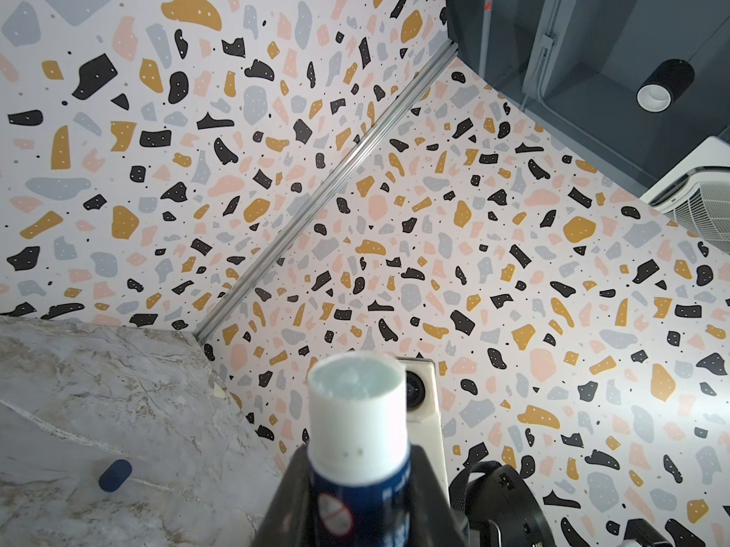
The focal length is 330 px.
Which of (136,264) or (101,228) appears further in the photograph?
(136,264)

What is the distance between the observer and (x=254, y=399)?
2.585 feet

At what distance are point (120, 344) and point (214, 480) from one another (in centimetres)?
29.1

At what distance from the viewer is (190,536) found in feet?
1.401

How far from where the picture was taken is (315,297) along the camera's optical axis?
2.664 ft

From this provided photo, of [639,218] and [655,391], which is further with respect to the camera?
[639,218]

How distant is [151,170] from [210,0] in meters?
0.240

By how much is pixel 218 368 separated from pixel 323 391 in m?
0.865

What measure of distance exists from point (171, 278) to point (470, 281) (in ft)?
2.124

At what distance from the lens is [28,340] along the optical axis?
1.526 ft

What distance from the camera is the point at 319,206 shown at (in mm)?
837

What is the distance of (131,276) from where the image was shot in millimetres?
605

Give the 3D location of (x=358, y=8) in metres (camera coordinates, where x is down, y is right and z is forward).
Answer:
(-0.445, -0.013, 0.600)

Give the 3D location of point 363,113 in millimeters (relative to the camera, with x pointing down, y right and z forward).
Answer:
(-350, -4, 775)

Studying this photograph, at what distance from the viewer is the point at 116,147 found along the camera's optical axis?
1.509 feet

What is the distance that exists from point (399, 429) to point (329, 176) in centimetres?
80.2

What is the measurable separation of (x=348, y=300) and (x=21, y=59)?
0.613m

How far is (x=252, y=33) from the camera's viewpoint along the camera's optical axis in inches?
19.58

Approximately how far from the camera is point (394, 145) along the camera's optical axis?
83.8 cm

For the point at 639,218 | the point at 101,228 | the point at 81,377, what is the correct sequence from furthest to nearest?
the point at 639,218
the point at 101,228
the point at 81,377

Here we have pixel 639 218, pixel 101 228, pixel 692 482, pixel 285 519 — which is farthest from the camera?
pixel 639 218

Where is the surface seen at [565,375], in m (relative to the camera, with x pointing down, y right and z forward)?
(0.195, 0.409, 0.660)

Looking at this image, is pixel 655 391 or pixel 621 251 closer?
pixel 655 391
